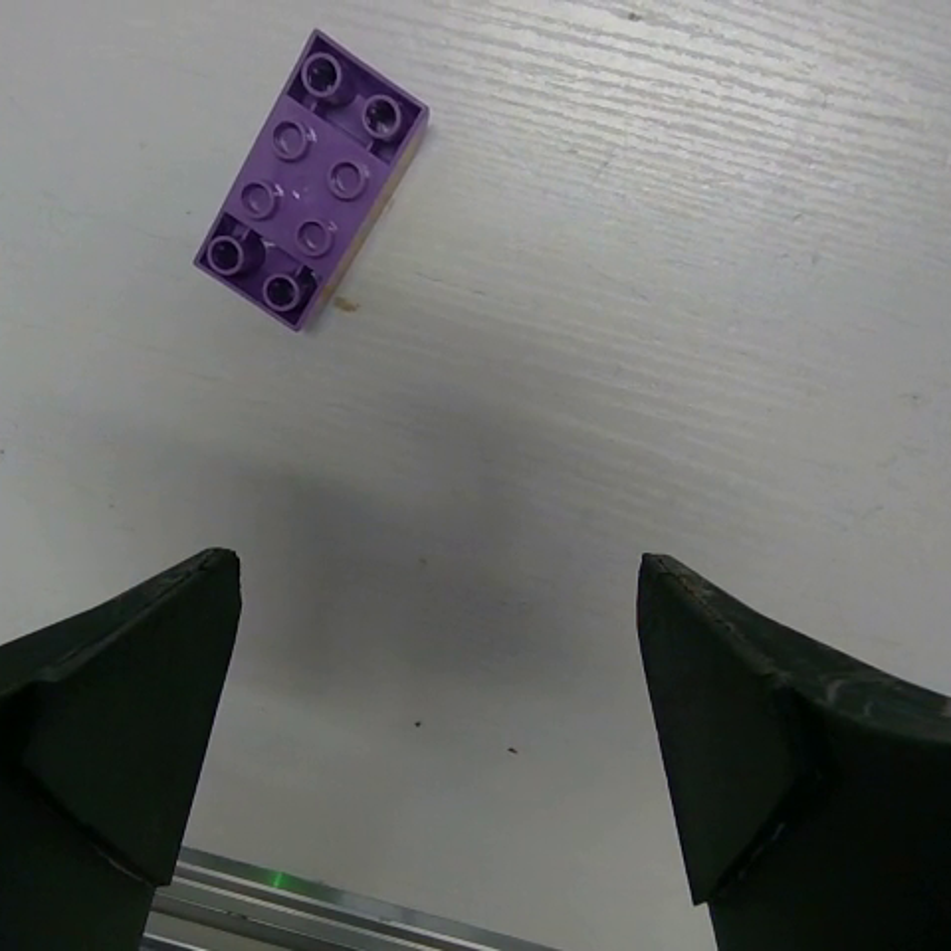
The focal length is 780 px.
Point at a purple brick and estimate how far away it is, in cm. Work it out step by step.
Location: (343, 133)
Edges: (245, 296), (376, 72)
Size in pixels = √((376 − 245)² + (296 − 72)²) = 259 px
Physical size ≈ 6.3 cm
Distance from the camera = focal length × physical size / size in pixels = 780 × 6.3 / 259 = 19.0 cm
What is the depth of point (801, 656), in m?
0.092
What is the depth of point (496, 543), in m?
0.234
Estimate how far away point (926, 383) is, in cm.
20.9
